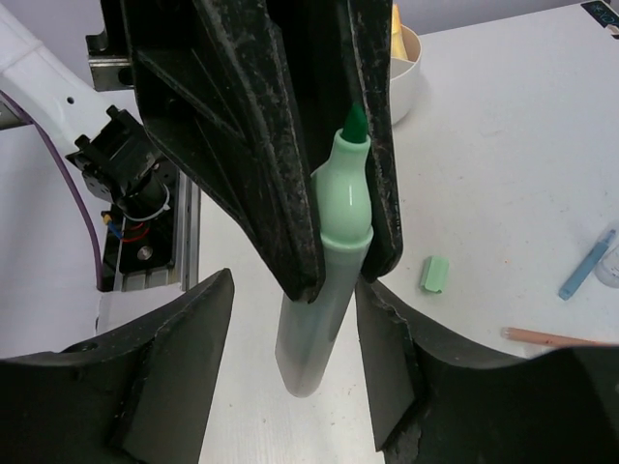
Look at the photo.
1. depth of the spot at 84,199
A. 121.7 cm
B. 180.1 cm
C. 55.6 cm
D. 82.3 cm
C. 55.6 cm
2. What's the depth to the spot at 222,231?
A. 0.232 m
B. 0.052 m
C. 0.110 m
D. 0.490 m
D. 0.490 m
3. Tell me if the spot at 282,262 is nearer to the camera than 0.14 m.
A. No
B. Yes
B. Yes
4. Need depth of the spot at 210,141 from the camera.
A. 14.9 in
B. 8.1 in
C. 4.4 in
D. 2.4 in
C. 4.4 in
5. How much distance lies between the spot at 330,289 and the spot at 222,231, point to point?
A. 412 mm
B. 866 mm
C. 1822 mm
A. 412 mm
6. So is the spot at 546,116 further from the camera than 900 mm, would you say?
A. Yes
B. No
B. No
